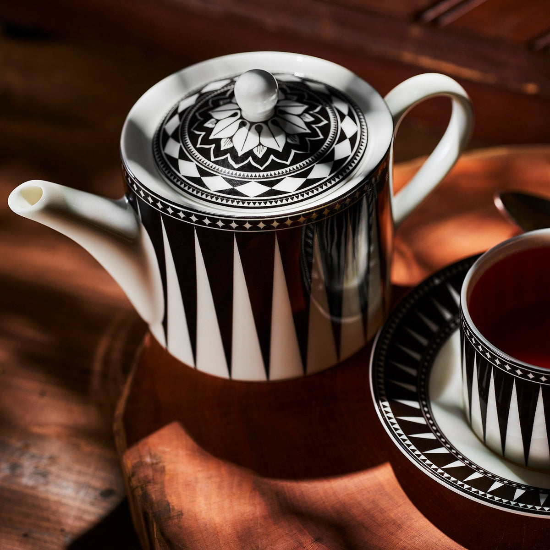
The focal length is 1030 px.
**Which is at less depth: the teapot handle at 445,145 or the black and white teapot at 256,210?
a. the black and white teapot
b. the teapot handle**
a.

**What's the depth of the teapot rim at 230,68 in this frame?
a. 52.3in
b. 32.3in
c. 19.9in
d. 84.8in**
c.

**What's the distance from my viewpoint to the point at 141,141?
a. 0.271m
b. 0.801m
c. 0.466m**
c.

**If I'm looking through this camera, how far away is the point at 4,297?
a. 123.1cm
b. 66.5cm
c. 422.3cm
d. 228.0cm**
b.

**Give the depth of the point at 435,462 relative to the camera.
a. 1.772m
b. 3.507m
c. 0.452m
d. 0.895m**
c.

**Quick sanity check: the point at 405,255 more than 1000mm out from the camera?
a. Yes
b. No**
b.

